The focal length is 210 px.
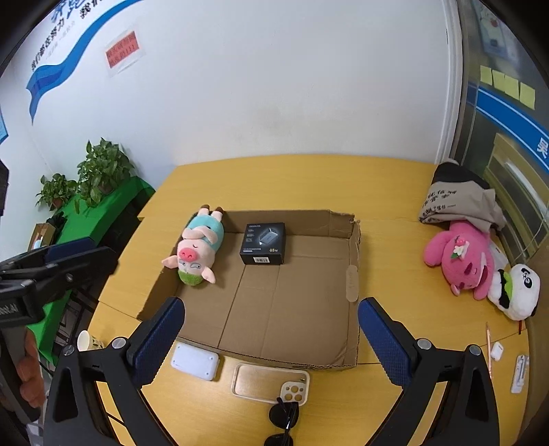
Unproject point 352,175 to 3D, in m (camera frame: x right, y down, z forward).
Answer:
(0.297, -0.228, 0.713)

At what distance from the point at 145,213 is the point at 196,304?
0.533 metres

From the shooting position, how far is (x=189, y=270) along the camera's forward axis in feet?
1.513

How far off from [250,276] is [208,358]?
0.218 m

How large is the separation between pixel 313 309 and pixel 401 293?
213 millimetres

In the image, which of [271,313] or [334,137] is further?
[334,137]

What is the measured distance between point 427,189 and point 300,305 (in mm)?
625

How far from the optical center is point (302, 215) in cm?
51.2

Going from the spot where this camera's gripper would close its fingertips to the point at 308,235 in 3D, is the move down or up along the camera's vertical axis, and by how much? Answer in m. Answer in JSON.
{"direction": "up", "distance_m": 0.041}

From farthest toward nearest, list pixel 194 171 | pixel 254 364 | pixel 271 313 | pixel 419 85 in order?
1. pixel 194 171
2. pixel 419 85
3. pixel 271 313
4. pixel 254 364

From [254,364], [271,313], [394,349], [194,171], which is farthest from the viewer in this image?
[194,171]

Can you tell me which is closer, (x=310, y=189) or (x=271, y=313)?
(x=271, y=313)

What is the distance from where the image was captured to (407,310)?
37.4 centimetres

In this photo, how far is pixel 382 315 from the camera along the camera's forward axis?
0.290 ft

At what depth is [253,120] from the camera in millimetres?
777

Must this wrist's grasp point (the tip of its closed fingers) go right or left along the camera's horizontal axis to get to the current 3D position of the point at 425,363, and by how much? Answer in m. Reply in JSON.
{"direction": "right", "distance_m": 0.059}

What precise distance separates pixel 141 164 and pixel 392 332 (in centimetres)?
135.7

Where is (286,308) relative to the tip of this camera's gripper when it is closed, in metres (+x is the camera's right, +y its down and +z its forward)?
(0.031, 0.115, 0.301)

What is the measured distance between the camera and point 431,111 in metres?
0.546

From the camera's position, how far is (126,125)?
0.825 m

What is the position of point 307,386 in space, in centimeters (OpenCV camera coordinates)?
(6.7, 27.5, 31.5)

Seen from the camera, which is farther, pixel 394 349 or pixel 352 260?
pixel 352 260

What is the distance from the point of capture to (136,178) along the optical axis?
1.097m

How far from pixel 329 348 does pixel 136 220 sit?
1435 millimetres

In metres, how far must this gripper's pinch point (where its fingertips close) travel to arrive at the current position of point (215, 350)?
0.289

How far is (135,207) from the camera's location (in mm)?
1228

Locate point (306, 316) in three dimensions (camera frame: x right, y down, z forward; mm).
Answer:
(73, 164, 410)
